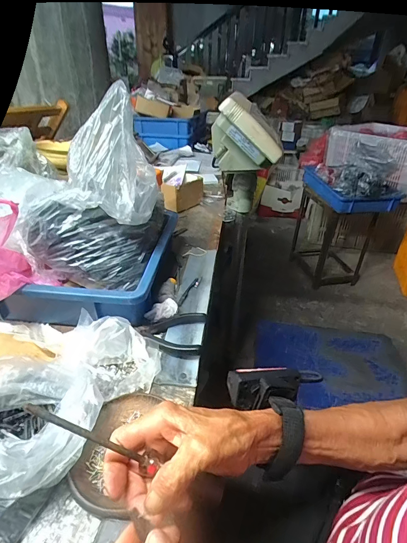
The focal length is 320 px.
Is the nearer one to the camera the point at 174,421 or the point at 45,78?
the point at 174,421

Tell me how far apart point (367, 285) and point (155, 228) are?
4.787 ft

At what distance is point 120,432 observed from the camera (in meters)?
0.25

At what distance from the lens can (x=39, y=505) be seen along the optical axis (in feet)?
0.88

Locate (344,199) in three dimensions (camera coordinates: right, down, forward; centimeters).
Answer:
(56.8, -28.8, 126.9)

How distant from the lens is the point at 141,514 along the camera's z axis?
0.22 metres

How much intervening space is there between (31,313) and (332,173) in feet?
4.46

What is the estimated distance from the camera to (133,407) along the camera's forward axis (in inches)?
13.65

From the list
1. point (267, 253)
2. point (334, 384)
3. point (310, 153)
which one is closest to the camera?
point (334, 384)

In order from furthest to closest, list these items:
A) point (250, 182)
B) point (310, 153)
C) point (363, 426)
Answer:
point (310, 153)
point (250, 182)
point (363, 426)

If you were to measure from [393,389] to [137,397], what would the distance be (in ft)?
3.14

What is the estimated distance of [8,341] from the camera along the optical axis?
1.445 feet

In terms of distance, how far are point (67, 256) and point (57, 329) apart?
0.354 ft

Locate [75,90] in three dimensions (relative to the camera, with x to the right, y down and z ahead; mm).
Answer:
(-534, -755, 1319)

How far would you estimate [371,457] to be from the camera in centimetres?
29.6

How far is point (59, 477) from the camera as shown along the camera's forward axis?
27.3 cm

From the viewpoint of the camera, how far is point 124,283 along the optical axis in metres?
0.48

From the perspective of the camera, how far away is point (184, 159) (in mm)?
1276

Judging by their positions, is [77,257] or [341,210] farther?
[341,210]

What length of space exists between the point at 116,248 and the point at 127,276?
0.149 ft

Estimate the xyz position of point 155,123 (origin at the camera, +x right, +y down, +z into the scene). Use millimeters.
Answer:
(-215, -660, 1409)

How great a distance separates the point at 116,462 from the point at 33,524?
0.11m

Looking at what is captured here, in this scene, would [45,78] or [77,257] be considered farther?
[45,78]
